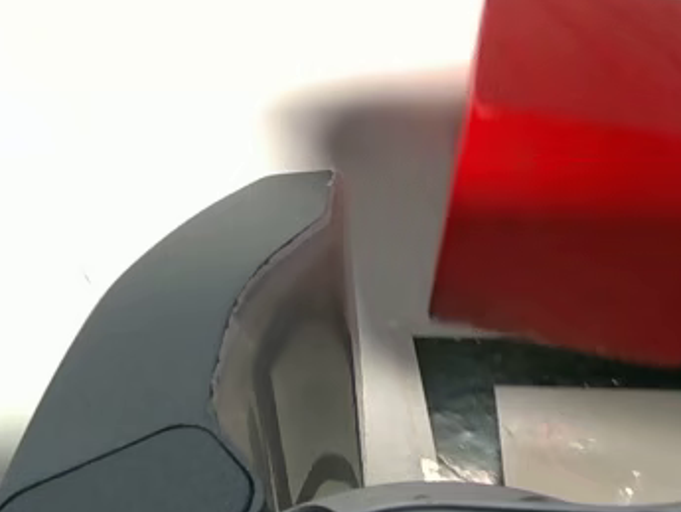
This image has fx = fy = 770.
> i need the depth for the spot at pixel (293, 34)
About 13.5cm.
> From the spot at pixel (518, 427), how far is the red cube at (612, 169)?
About 12.1cm.
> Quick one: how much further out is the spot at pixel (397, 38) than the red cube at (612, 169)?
About 3.6cm.
